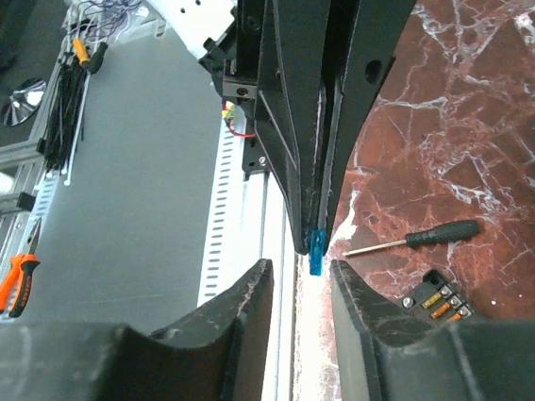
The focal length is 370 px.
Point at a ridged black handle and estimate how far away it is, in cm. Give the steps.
Location: (454, 231)
Opposite edges: (407, 239), (479, 227)
Span in pixels = sqrt((479 - 407)^2 + (239 - 227)^2) = 73 px
Real span ≈ 7.2 cm
Distance from the camera = focal length * real span / span in pixels = 370 * 7.2 / 73 = 36.5 cm
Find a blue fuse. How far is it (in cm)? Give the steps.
Location: (317, 236)
Opposite edges: (317, 229), (317, 275)
Span in pixels = 275 - 229 = 46 px
Real span ≈ 2.1 cm
Distance from the camera = focal length * real span / span in pixels = 370 * 2.1 / 46 = 16.9 cm
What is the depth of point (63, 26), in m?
0.86
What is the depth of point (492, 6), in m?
0.48
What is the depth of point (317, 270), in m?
0.17
